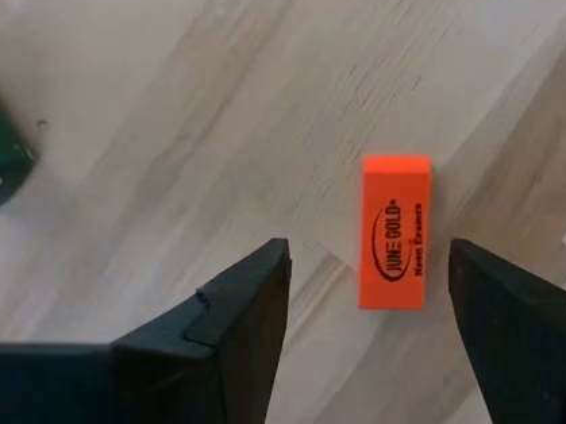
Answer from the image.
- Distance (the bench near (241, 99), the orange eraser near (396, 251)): 65 millimetres
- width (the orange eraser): 19 millimetres
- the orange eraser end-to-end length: 45 millimetres
